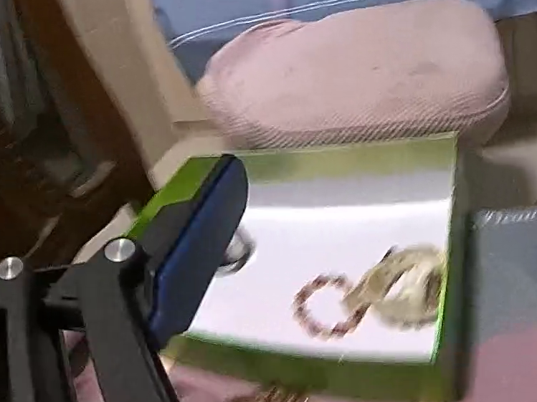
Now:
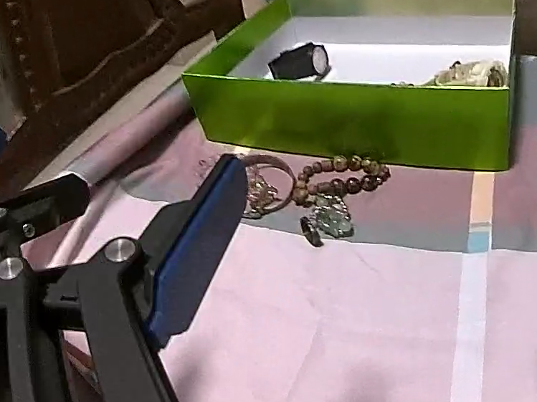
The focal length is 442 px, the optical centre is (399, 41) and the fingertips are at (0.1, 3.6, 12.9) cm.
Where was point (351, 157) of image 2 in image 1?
[275, 389]
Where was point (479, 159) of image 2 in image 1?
[423, 393]
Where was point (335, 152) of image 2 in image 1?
[259, 379]
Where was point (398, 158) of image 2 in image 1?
[328, 389]
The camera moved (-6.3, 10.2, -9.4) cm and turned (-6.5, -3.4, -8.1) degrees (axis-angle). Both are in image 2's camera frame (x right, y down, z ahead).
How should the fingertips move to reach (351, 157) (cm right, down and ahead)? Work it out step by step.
In image 1: (275, 389)
Lens distortion: too large to triangulate
Estimated depth ≈ 33.5 cm
Right of the camera ≈ -3.7 cm
Down from the camera ≈ 9.0 cm
From the fingertips = (right, down, depth) - fingertips = (-3.7, 9.0, 33.5) - (0.1, 3.6, 12.9) = (-3.8, 5.4, 20.6) cm
Is that point where the fingertips would close? no
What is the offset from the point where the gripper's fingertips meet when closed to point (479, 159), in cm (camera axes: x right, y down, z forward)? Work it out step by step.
In image 1: (423, 393)
Lens distortion: too large to triangulate
Estimated depth ≈ 30.7 cm
Right of the camera ≈ 5.8 cm
Down from the camera ≈ 8.5 cm
From the fingertips = (right, down, depth) - fingertips = (5.8, 8.5, 30.7) - (0.1, 3.6, 12.9) = (5.7, 4.9, 17.8) cm
Is that point where the fingertips would close? no
